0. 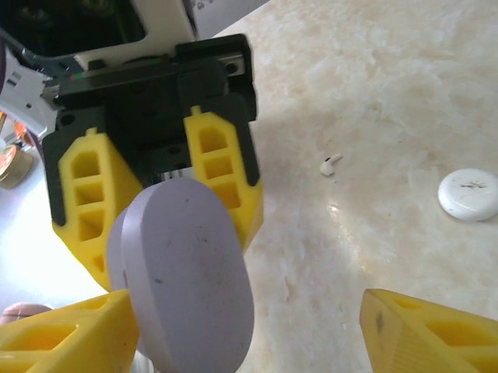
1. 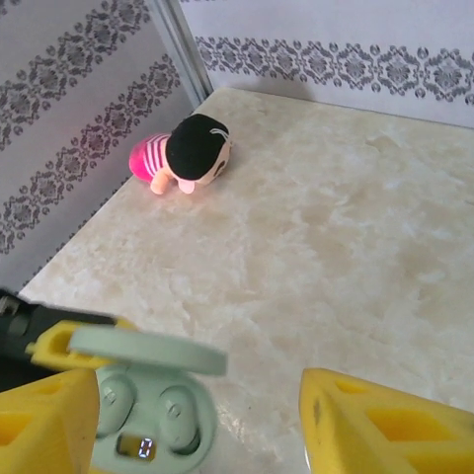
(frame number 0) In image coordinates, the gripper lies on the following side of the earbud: left.
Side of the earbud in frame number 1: left.
